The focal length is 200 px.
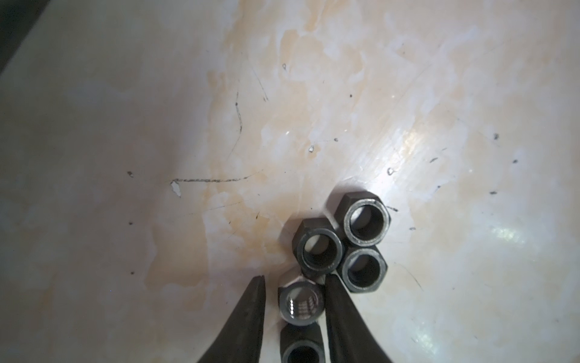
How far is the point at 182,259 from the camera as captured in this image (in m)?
0.10

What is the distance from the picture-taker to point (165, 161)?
0.09 meters

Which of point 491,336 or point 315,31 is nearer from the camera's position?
point 315,31

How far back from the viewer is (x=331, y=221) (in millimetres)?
99

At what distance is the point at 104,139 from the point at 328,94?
0.336 feet

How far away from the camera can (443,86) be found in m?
0.10

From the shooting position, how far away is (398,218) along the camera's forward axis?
10.1cm

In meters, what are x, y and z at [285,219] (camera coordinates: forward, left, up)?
(0.098, 0.004, -0.021)

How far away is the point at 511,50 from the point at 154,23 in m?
0.16

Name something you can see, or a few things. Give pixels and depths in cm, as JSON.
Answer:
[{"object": "pale nut", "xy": [301, 303], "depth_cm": 9.5}, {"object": "table", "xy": [125, 125], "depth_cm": 9.0}]

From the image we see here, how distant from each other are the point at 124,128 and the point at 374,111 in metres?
0.11

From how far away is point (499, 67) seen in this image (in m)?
0.10

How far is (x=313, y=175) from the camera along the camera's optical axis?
0.10 metres

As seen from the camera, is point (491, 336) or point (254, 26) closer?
point (254, 26)

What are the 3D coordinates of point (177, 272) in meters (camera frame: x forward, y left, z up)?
(0.098, 0.056, -0.045)

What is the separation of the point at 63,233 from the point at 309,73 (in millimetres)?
133

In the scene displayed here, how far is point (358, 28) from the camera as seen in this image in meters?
0.09
